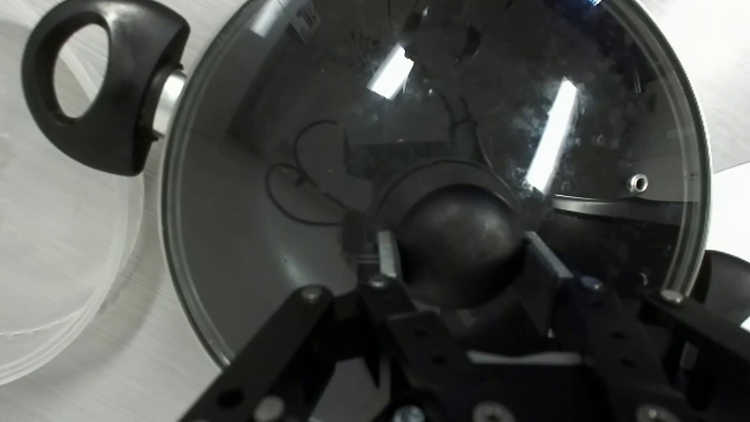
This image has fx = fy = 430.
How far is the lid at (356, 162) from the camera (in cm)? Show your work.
Actual span ≈ 25.0 cm
Opposite edges: (163, 194), (697, 108)
Span in pixels = sqrt((697 - 163)^2 + (194 - 108)^2) = 541 px
Depth = focal length * actual span / span in pixels = 430 * 25.0 / 541 = 19.9 cm
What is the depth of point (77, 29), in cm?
19.0
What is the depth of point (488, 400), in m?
0.075
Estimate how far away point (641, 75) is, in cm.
19.6
